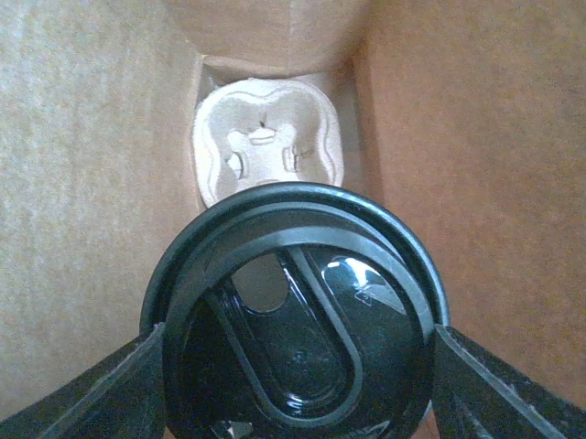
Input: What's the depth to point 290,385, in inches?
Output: It's 3.7 in away.
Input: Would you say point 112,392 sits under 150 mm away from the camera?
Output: Yes
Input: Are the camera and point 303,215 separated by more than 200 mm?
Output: No
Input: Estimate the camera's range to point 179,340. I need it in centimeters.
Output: 8.8 cm from the camera.
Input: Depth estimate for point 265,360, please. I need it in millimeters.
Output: 93 mm.
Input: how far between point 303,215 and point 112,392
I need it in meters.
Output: 0.057 m or so.
